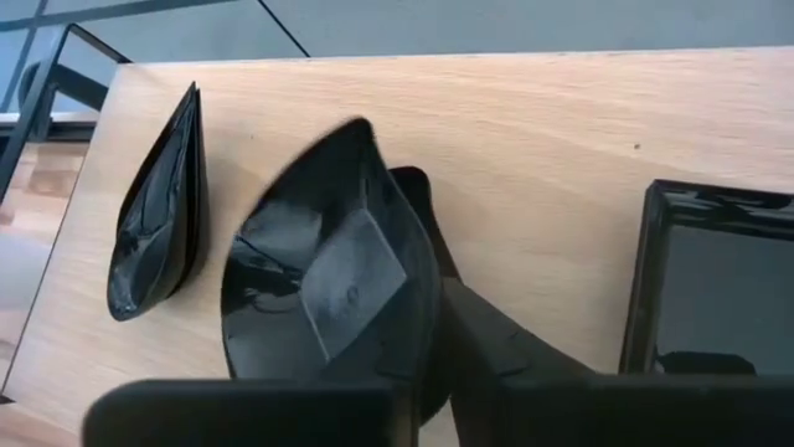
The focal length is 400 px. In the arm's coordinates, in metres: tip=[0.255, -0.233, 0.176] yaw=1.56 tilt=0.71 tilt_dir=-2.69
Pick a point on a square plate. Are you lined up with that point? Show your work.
Square plate: at (713, 286)
Where the gripper would land if lowered vertically: (462, 304)
Error right in the image ≈ 0.072 m
Error up in the image ≈ 0.002 m
Image right, in the arm's axes = (cos(yaw), sin(yaw)) = (cos(1.56), sin(1.56)) = (0.011, 1.000)
Image up, in the arm's axes = (-sin(yaw), cos(yaw)) = (-1.000, 0.011)
Move = error right * image right + error up * image up = 0.072 * (0.011, 1.000) + 0.002 * (-1.000, 0.011) = (-0.001, 0.072) m
Target = tip + move = (0.255, -0.233) + (-0.001, 0.072) = (0.254, -0.161) m
Distance to move = sqrt((-0.001)^2 + 0.072^2) = 0.072 m
Lined up (within 0.02 m)? 0.072 >= 0.02, so no
